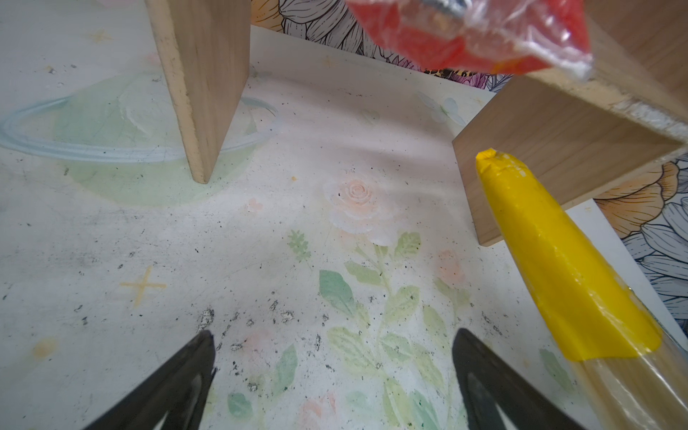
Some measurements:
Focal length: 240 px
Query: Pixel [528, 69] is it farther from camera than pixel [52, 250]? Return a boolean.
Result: False
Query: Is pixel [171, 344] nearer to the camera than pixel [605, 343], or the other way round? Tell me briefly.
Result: Pixel [605, 343].
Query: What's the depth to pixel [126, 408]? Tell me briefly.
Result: 0.06 m, roughly.
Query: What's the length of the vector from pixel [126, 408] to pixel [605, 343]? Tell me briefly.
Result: approx 0.24 m
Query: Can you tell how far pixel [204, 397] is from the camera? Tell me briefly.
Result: About 0.09 m.
